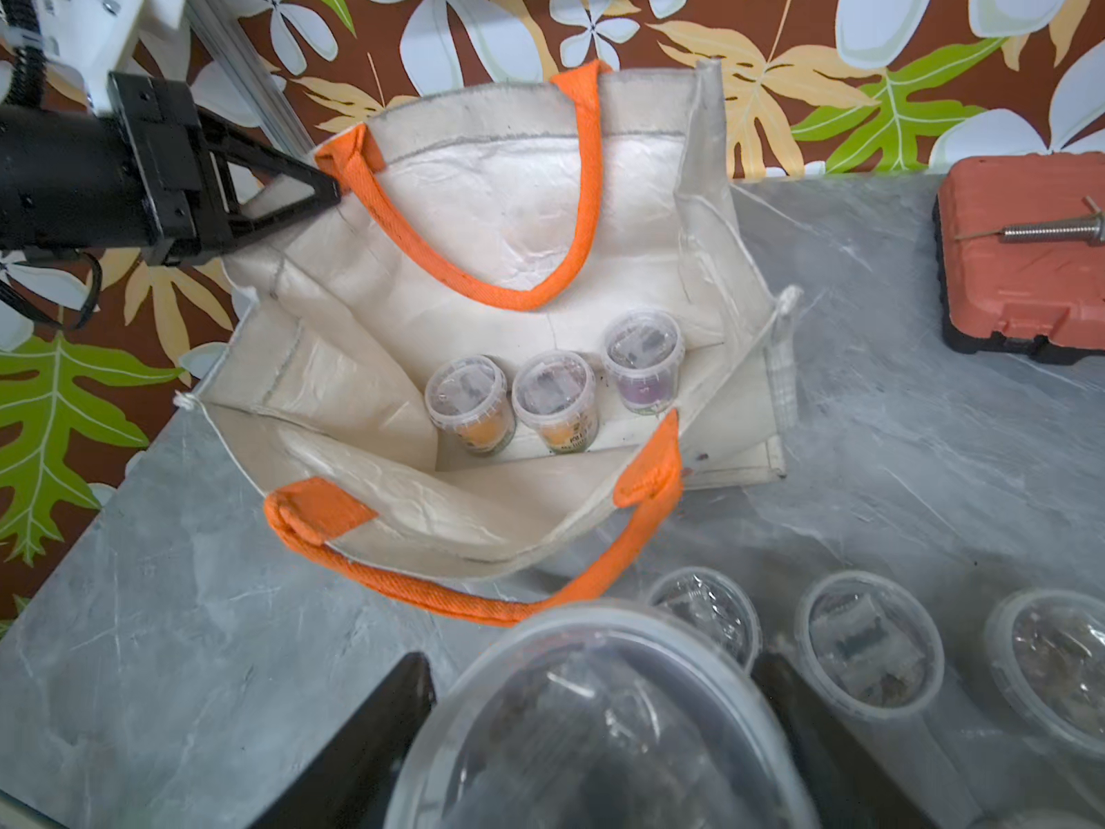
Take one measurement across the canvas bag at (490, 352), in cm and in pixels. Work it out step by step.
Actual span ≈ 25.4 cm
Edges: (227, 447), (751, 260)
Span in pixels = sqrt((751 - 227)^2 + (447 - 260)^2) = 556 px
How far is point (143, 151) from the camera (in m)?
0.21
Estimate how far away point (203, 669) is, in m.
0.38
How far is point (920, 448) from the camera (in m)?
0.36
